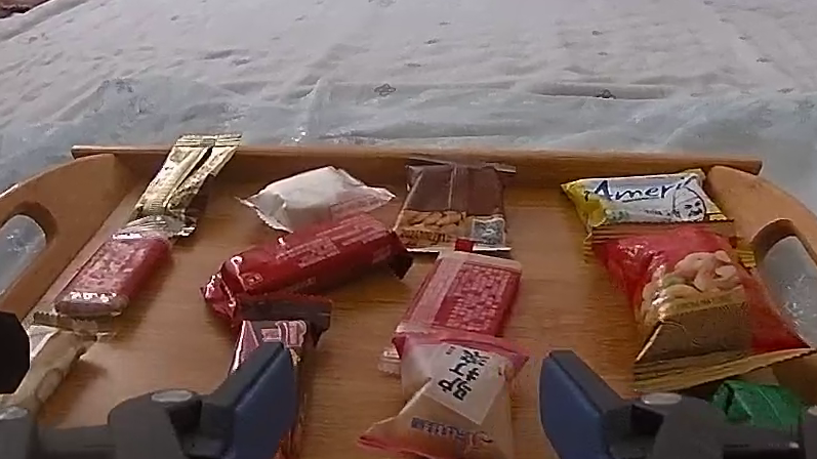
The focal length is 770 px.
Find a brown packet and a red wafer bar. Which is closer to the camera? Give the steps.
Brown packet: at (454, 200), depth ≈ 34.4 cm
Red wafer bar: at (323, 255), depth ≈ 29.5 cm
Compare the depths: 29.5 < 34.4
Closer to the camera: red wafer bar
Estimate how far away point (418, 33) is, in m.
0.716
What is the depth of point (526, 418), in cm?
23.6
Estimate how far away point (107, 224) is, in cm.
35.5
